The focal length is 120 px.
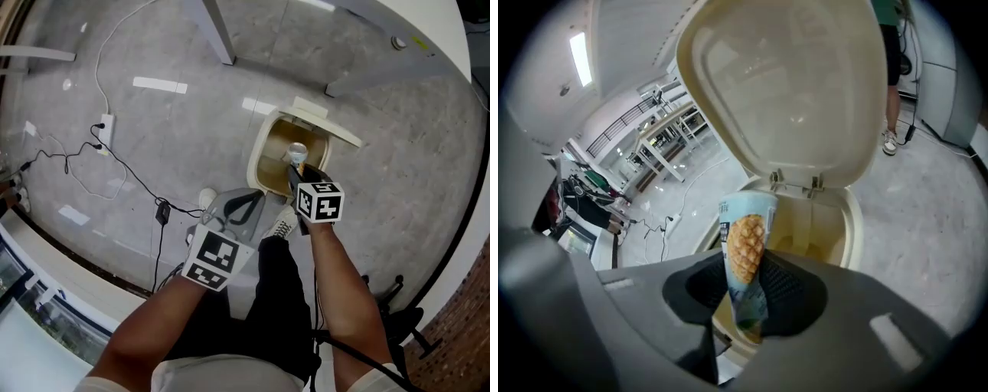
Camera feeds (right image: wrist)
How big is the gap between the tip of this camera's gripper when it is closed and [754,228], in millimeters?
39

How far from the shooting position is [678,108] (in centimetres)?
114.0

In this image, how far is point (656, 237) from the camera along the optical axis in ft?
3.044

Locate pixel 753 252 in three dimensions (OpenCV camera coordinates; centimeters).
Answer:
(0.6, 4.4, 8.1)

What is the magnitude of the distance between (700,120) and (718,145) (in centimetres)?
255.4

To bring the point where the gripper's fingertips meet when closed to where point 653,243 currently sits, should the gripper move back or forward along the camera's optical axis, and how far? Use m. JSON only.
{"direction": "forward", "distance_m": 0.767}

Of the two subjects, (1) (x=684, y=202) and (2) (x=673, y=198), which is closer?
(1) (x=684, y=202)

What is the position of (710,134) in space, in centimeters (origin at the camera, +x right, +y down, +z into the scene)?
(-86.2, -141.4, 257.2)

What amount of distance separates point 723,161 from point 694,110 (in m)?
3.449

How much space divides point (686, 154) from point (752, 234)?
275.3 centimetres

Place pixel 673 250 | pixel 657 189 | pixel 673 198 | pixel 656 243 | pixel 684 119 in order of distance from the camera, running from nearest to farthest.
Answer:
pixel 673 250 < pixel 656 243 < pixel 673 198 < pixel 657 189 < pixel 684 119

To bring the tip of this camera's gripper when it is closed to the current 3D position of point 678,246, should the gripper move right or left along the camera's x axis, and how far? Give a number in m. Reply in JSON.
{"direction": "left", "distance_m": 0.487}

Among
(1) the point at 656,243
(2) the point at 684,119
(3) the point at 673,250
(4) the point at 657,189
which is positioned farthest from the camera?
(2) the point at 684,119

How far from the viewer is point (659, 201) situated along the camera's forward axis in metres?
1.388

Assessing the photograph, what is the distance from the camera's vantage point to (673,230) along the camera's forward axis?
0.877m

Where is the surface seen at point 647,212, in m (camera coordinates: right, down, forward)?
(-1.411, 0.281, 1.364)

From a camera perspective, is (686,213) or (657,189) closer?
(686,213)

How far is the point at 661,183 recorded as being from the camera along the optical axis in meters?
1.877

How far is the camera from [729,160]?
1.268 metres

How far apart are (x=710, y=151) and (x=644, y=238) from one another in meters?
1.486

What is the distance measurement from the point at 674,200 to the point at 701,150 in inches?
46.56

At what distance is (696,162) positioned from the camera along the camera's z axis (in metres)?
1.684

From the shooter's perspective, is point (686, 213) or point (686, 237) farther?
point (686, 213)

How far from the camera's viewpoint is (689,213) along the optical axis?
937 millimetres

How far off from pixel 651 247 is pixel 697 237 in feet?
1.972

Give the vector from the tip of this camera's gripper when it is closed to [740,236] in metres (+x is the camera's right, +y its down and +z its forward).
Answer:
(0.003, -0.022, -0.026)

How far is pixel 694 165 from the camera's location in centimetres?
162.3
